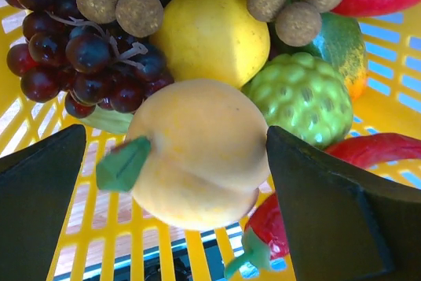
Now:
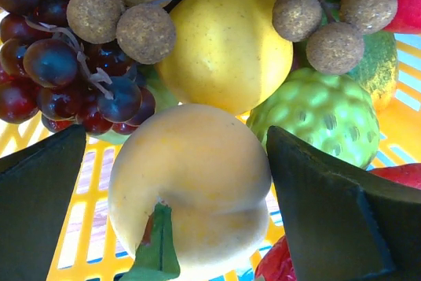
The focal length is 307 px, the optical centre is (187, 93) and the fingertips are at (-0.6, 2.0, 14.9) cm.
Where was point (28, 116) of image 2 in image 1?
[49, 97]
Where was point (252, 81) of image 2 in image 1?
[235, 61]
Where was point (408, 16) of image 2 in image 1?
out of view
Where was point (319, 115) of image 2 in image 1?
[297, 90]
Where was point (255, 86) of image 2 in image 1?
[238, 65]
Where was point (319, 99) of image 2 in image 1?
[296, 76]
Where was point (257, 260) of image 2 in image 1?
[245, 220]
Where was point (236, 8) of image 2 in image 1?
[217, 1]
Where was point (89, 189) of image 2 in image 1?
[92, 173]
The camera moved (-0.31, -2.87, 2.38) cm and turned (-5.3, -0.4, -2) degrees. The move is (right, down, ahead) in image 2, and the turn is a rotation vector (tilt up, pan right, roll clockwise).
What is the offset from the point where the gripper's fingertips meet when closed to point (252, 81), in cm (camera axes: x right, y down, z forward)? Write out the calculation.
Match in image 1: (235, 61)
Lens distortion: small
Corrected for the turn = (235, 61) rotated by (5.3, 0.4, 2) degrees = (239, 34)
Parallax in y = 34 - 81 = -47 px
Pixels from centre = 34 - 93 = -59 px
Depth = (focal length * move down - pixels from centre * move ahead) / parallax = (307 * (-2.87) - (-59) * 2.38) / (-47) = (-881.09 - (-140.42)) / (-47) = -740.67 / (-47) = 15.8 cm
Right of the camera = (x - centre x) * depth / focal length = (252 - 187) * 15.8 / 307 = 3.3 cm
Down from the camera = (y - centre y) * depth / focal length = (81 - 93) * 15.8 / 307 = -0.6 cm
From the fingertips = (right, down, depth) - fingertips = (3.3, -0.6, 15.8) - (-0.6, 2.0, 14.9) = (3.9, -2.6, 0.9) cm
Between the fingers? no
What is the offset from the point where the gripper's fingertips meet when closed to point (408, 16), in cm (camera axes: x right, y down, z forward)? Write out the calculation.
Match in image 1: out of view, so can't triangulate
Depth by eye ≈ 13.9 cm
Right of the camera = (x - centre x) * depth / focal length = (408 - 187) * 13.9 / 307 = 10.0 cm
Down from the camera = (y - centre y) * depth / focal length = (16 - 93) * 13.9 / 307 = -3.5 cm
From the fingertips = (right, down, depth) - fingertips = (10.0, -3.5, 13.9) - (-0.6, 2.0, 14.9) = (10.6, -5.5, -1.0) cm
Between the fingers? no
